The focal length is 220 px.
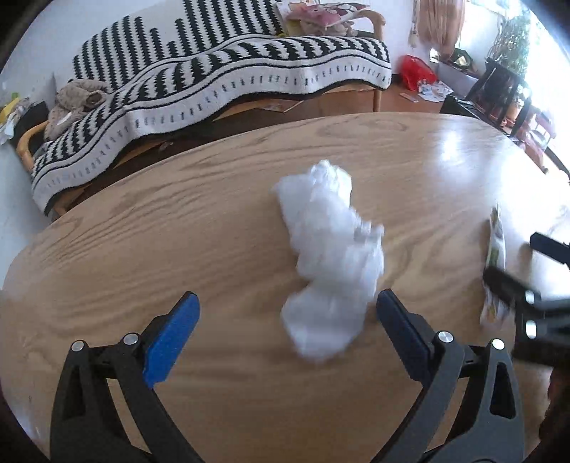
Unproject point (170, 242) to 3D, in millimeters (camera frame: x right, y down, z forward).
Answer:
(-91, 8, 155)

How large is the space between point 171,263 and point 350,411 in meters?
0.15

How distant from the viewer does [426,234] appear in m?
0.14

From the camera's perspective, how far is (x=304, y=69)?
59.5 centimetres

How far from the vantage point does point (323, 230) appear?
0.364 feet

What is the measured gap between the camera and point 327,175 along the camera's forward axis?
0.14 metres

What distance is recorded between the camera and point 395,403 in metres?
0.08

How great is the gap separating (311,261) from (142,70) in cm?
122.0

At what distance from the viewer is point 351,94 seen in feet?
4.27

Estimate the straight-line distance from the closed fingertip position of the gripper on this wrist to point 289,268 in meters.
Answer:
0.01

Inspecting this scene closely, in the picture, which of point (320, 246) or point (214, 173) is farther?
point (214, 173)

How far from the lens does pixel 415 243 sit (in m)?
0.14

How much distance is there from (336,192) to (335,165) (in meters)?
0.07

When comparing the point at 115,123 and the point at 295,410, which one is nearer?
the point at 295,410

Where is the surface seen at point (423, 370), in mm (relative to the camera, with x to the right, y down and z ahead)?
(49, 50, 55)

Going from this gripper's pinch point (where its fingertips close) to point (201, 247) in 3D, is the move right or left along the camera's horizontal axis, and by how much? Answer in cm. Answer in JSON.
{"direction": "left", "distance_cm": 6.1}

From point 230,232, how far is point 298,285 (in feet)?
0.21

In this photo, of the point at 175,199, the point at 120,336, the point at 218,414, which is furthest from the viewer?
the point at 175,199

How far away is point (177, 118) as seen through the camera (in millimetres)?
574

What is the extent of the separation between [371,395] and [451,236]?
0.13 meters

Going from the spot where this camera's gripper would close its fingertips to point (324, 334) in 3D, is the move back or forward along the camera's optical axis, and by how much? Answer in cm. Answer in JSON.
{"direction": "back", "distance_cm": 2.6}

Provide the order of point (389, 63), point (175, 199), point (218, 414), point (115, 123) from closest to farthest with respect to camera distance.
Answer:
point (218, 414)
point (175, 199)
point (115, 123)
point (389, 63)

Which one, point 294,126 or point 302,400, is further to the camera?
point 294,126

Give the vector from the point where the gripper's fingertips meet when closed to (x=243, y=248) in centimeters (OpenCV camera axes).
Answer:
(-2.9, -2.3, 1.6)

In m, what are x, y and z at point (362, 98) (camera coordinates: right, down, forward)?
(0.536, -0.933, 1.273)

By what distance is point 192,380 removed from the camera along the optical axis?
0.10m

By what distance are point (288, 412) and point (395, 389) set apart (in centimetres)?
5.9
